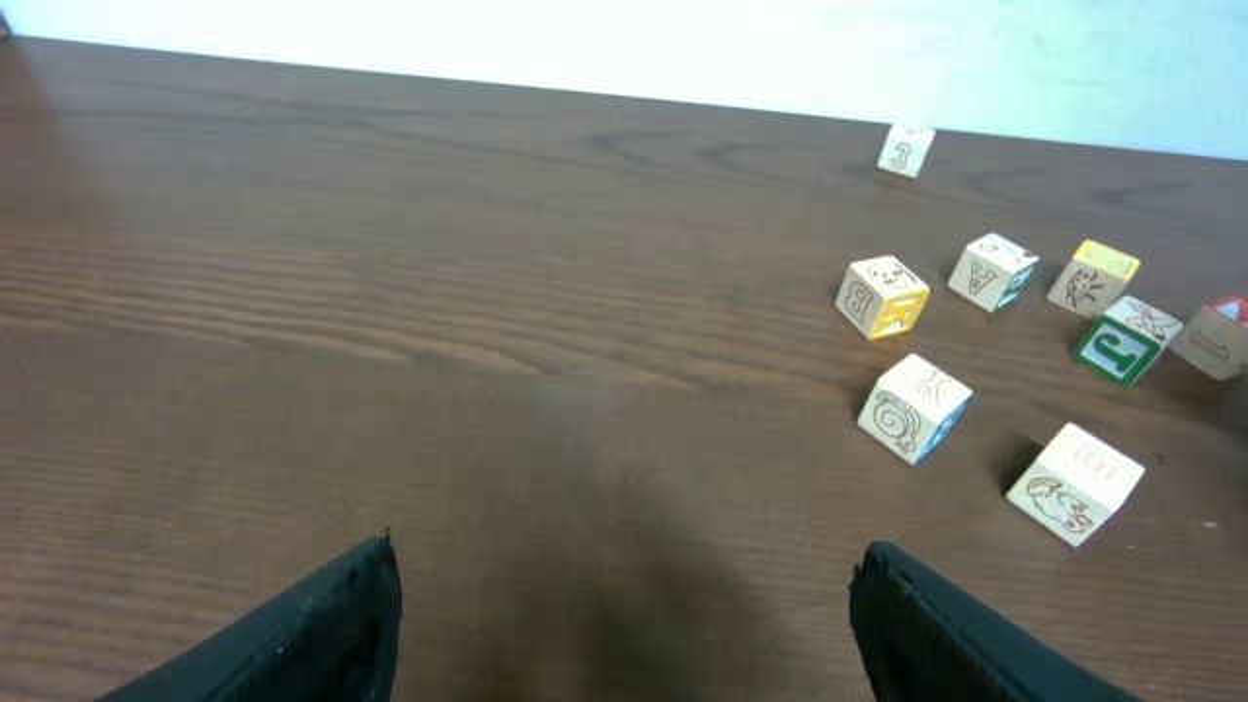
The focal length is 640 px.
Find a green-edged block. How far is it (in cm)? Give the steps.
Position in the image: (1116, 350)
Edge pixels: (1103, 375), (1130, 330)
Span in the image = √((1130 − 1103)² + (375 − 330)²) = 52 px
Real span ≈ 2.6 cm
Depth = focal length × real span ÷ span in the image = 640 × 2.6 ÷ 52 = 32.0 cm
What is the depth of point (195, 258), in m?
0.334
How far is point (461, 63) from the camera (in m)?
0.540
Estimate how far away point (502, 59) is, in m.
0.536
